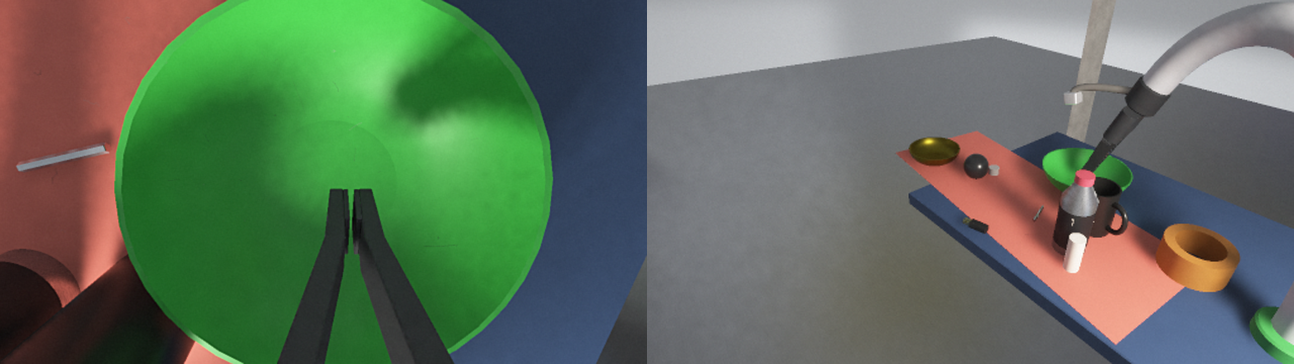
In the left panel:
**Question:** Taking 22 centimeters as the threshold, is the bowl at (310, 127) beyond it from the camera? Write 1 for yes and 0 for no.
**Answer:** 0

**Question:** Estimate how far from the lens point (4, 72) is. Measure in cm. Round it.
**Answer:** 17

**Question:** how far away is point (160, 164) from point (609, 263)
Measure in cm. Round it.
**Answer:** 27

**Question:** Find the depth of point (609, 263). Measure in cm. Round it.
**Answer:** 20

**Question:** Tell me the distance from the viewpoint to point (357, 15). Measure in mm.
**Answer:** 128

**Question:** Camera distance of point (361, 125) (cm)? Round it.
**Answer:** 17

